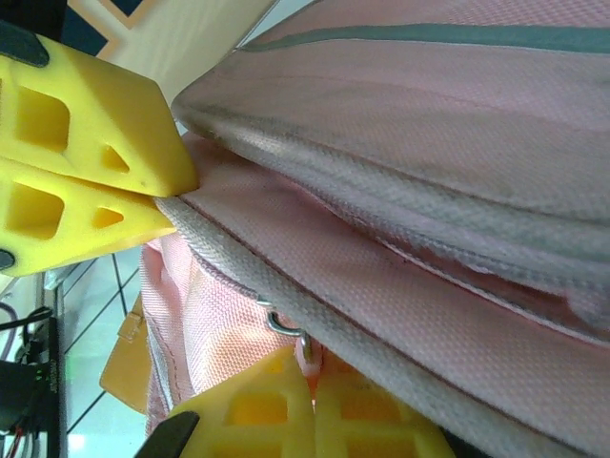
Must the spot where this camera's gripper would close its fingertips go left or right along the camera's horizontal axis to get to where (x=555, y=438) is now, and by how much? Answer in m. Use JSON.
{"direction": "right", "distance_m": 0.028}

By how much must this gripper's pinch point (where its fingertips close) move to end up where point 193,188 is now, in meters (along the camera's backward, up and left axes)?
(-0.001, 0.046, 0.030)

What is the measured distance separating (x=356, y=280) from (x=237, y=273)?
0.023 m

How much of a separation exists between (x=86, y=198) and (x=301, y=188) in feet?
0.161

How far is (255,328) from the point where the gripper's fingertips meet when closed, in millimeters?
36

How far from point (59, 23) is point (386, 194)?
13.1 cm

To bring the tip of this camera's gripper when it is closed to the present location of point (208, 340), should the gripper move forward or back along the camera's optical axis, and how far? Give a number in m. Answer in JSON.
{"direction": "forward", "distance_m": 0.039}

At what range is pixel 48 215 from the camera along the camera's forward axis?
8.9 centimetres

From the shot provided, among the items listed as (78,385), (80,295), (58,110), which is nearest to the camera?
(58,110)

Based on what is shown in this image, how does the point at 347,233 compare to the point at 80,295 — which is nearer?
the point at 347,233

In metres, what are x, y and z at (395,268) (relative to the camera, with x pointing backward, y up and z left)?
(-0.071, -0.007, -0.017)

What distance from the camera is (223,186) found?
96mm

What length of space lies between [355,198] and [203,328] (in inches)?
3.27

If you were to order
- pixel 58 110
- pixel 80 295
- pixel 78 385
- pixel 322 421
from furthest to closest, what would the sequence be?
1. pixel 80 295
2. pixel 78 385
3. pixel 58 110
4. pixel 322 421

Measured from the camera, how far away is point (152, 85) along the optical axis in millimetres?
100

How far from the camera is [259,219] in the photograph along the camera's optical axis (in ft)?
0.262

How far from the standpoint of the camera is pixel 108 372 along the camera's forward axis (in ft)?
1.035

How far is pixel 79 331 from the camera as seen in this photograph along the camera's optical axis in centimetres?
42.0

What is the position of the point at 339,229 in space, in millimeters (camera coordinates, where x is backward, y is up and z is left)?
(-80, 1, -7)

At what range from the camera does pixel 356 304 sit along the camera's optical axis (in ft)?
0.206

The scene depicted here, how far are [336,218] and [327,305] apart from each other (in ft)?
0.087

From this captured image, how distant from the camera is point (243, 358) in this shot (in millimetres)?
124

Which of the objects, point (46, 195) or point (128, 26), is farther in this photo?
point (128, 26)

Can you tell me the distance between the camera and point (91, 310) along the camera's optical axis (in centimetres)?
42.4

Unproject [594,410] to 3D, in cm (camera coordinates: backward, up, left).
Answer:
(-4.4, -2.1, -3.4)

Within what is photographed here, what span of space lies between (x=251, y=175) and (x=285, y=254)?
3.8 cm

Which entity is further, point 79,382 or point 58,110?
point 79,382
